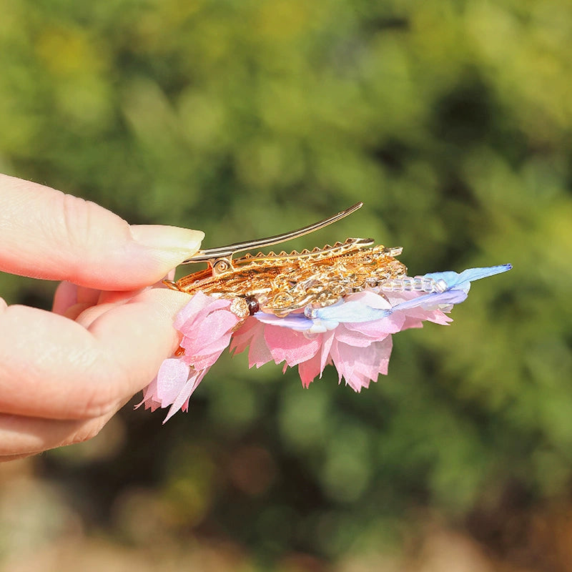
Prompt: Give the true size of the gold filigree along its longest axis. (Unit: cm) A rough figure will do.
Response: Roughly 5 centimetres.

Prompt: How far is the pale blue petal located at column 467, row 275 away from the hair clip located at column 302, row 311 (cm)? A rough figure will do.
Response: Roughly 4 centimetres.

